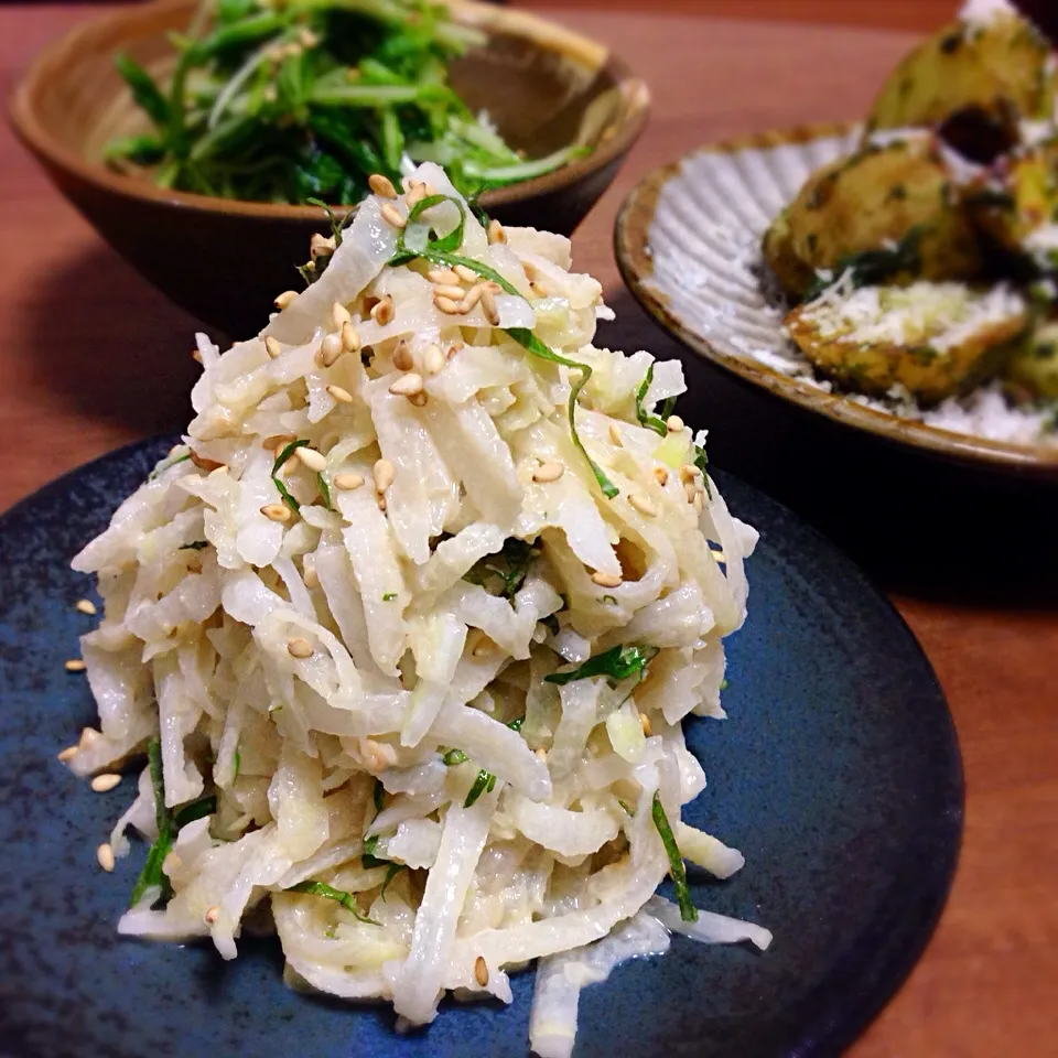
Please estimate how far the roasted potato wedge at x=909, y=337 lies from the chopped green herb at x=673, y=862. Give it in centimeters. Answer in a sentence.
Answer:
A string stretched from the roasted potato wedge at x=909, y=337 to the chopped green herb at x=673, y=862 would measure 12.1 cm.
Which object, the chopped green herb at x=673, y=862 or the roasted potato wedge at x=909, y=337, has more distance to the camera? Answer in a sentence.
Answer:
Between the chopped green herb at x=673, y=862 and the roasted potato wedge at x=909, y=337, the one lying at greater depth is the roasted potato wedge.
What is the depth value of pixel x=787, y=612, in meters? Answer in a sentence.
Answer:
In this image, the depth of pixel x=787, y=612 is roughly 0.252 m.
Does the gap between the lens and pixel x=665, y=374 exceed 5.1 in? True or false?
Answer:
true
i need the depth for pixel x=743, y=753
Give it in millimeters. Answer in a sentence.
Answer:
The z-distance from the camera to pixel x=743, y=753 is 238 mm.
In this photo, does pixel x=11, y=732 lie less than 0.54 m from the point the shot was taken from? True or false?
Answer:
true
